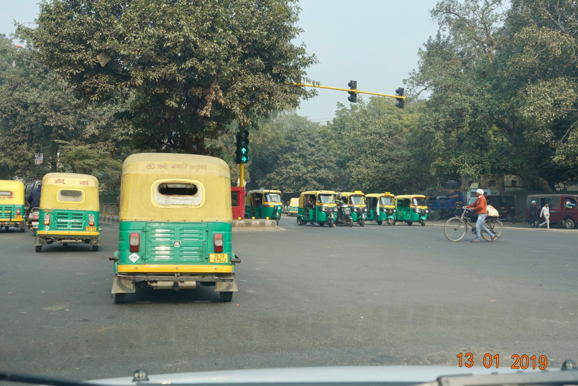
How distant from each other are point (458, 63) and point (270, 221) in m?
22.3

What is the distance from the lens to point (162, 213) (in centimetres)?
796

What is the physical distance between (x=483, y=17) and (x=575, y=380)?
41.3 meters

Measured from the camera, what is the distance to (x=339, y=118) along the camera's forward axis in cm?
7594

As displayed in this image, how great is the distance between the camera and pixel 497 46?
125 ft

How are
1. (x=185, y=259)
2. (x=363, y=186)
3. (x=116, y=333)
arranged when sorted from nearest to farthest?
1. (x=116, y=333)
2. (x=185, y=259)
3. (x=363, y=186)

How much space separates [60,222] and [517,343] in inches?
522

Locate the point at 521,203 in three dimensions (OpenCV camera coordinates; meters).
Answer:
(17.93, 0.78, 40.69)

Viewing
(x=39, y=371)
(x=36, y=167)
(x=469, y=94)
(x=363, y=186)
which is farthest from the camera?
(x=363, y=186)

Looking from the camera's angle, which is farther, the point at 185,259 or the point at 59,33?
the point at 59,33

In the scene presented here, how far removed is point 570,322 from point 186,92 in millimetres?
16834

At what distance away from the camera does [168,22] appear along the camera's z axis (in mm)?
18359

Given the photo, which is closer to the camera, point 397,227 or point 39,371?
point 39,371

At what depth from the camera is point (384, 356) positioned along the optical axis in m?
5.08

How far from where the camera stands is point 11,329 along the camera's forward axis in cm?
608

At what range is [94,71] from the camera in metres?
20.2

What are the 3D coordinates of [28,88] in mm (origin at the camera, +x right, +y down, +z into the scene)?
(-19230, -7710, 39000)

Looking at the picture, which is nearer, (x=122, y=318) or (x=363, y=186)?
(x=122, y=318)

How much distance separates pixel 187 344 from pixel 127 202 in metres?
3.16

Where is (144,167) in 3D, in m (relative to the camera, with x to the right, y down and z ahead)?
(-2.24, -0.39, 8.16)

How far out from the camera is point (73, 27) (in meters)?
19.5

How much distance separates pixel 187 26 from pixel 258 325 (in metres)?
14.6

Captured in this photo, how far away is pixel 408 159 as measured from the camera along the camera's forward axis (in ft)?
157
